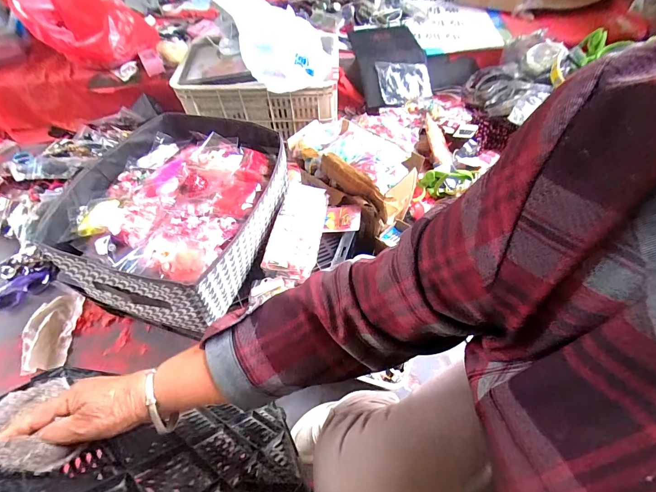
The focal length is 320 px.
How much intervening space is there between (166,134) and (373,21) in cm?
112.4

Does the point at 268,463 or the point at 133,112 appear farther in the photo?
the point at 133,112

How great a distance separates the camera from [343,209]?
778 mm

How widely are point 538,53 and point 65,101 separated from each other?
1.823m

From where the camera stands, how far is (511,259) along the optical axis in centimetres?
17.0

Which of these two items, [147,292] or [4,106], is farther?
[4,106]

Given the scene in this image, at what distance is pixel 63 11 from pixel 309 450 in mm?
1683

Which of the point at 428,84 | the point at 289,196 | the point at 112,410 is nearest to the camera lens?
the point at 112,410

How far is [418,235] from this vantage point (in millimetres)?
248

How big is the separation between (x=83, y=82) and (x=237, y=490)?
158.3 cm

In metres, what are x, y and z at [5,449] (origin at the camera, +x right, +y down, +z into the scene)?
(-0.277, 0.175, 0.282)

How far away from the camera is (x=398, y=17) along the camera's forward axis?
1.383m

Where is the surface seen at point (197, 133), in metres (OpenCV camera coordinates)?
(-0.301, -0.259, 0.752)

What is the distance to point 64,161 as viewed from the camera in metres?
0.994

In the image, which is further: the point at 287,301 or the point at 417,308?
the point at 287,301

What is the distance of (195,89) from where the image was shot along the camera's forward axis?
97.7 cm

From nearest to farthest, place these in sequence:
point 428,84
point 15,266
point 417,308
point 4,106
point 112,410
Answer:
point 417,308, point 112,410, point 15,266, point 428,84, point 4,106

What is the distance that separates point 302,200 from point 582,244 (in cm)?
62.5

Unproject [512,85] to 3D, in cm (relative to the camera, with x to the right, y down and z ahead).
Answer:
(66.7, -58.0, 117.0)

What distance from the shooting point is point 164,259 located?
1.739 feet

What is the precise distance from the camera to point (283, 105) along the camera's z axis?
103.2 cm

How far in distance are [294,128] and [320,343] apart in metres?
0.932

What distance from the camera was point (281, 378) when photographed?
310 millimetres
